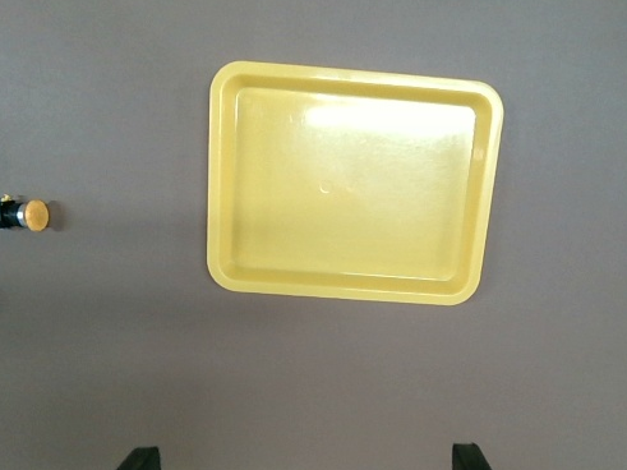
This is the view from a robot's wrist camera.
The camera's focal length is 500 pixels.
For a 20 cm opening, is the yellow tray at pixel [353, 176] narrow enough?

No.

